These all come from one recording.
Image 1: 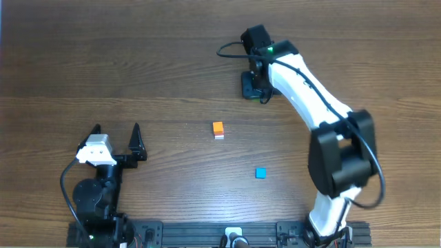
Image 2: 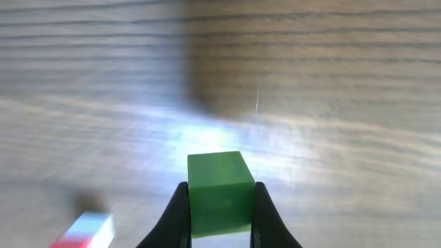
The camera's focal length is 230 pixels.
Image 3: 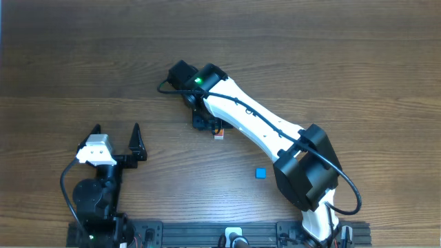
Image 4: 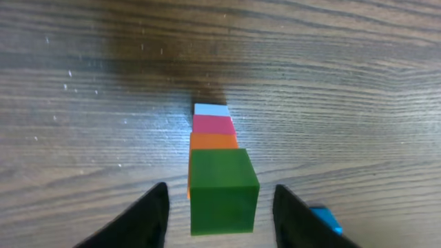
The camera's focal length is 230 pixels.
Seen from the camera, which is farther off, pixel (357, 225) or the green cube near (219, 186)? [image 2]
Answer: Of the pair pixel (357, 225) and the green cube near (219, 186), the one farther out is pixel (357, 225).
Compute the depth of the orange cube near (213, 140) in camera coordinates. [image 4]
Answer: From where the picture was taken, the orange cube near (213, 140) is about 12.0 centimetres away.
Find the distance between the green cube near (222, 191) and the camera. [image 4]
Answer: The camera is separated from the green cube near (222, 191) by 8.3 centimetres.
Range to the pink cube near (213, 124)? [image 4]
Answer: Along the camera's viewing axis, the pink cube near (213, 124) is 14.1 centimetres out.
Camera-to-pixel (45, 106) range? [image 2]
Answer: In camera coordinates, pixel (45, 106) has a depth of 16.2 centimetres.
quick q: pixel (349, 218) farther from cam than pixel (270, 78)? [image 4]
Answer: Yes
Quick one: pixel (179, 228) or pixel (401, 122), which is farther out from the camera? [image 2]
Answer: Between pixel (401, 122) and pixel (179, 228), the object deeper in the scene is pixel (401, 122).
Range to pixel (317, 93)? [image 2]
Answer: The distance between the camera and pixel (317, 93) comes out to 15.5 centimetres.
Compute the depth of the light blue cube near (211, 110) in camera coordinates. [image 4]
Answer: From the lens, the light blue cube near (211, 110) is about 16.5 centimetres away.
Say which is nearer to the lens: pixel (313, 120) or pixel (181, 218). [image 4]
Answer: Of pixel (313, 120) and pixel (181, 218), the shallower in depth is pixel (313, 120).
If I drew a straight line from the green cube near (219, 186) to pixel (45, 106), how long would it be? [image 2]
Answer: The Euclidean distance from the green cube near (219, 186) to pixel (45, 106) measures 15.3 centimetres.
